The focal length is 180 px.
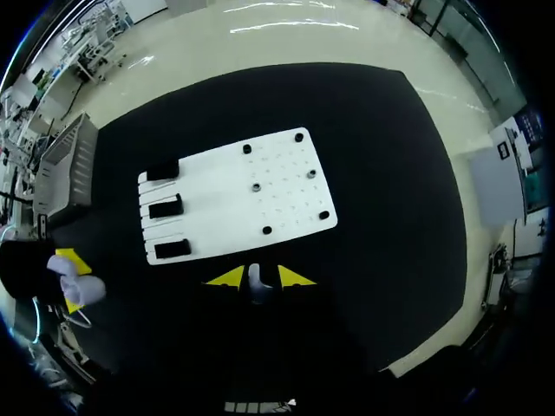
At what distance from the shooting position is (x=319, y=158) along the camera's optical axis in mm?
265

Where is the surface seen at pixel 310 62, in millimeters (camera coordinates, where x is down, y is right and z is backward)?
(-305, 93, -306)

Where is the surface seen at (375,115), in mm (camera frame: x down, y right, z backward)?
(-167, 207, -279)

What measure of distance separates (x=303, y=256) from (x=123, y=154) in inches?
15.06

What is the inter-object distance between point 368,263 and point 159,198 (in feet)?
1.113

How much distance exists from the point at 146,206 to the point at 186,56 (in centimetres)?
39.6

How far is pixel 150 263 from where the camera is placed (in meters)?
0.239

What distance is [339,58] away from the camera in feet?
1.047

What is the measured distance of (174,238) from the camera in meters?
0.245

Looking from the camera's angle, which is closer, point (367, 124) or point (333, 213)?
point (333, 213)

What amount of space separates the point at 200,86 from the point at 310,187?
0.294 m

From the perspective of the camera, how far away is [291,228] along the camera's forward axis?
0.802 feet

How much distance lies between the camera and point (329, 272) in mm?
236

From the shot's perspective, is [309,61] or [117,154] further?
[309,61]

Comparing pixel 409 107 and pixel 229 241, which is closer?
pixel 229 241

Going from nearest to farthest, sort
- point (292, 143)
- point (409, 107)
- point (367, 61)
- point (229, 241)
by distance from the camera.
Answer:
point (229, 241) → point (292, 143) → point (409, 107) → point (367, 61)

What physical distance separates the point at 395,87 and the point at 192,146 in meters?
0.477

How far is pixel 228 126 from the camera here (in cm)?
27.8

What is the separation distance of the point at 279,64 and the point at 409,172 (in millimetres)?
337

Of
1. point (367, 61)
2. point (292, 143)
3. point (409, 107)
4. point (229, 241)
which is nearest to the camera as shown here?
point (229, 241)

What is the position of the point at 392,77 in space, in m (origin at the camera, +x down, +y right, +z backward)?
(-0.321, 0.321, -0.303)

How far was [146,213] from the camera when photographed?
0.252m

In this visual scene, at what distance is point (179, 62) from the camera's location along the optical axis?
326mm
